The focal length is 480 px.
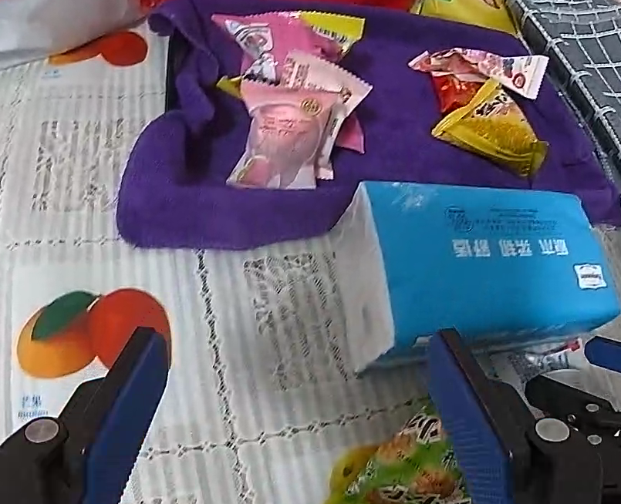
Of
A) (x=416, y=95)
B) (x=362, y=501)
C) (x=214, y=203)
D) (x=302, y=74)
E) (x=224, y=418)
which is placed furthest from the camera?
(x=416, y=95)

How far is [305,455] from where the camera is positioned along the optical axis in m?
0.216

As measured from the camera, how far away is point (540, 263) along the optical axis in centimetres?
23.0

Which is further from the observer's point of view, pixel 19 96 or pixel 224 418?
pixel 19 96

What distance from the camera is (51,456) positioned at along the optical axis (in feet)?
0.225

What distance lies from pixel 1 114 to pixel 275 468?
0.289 metres

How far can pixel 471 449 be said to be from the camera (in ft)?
0.288

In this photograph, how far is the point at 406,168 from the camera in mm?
320

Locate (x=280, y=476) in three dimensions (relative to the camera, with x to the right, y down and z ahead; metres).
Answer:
(-0.014, 0.107, 0.208)

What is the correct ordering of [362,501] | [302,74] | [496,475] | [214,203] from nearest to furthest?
[496,475] → [362,501] → [214,203] → [302,74]

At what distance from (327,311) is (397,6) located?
0.291m

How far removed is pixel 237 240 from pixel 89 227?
87mm

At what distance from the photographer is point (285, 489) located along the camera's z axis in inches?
8.07

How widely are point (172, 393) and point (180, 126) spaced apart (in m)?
0.145

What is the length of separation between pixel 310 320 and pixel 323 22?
0.197m

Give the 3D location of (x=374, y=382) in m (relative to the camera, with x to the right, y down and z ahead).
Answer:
(0.034, 0.069, 0.242)

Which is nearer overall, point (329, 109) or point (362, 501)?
point (362, 501)

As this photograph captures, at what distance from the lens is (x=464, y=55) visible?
1.194 ft

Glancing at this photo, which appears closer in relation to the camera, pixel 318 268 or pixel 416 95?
pixel 318 268

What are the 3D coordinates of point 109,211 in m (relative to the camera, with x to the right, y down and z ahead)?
(-0.117, -0.022, 0.258)

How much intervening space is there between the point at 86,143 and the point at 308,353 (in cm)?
19.3

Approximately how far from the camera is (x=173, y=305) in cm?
24.0

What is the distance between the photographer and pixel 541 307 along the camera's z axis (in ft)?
0.721
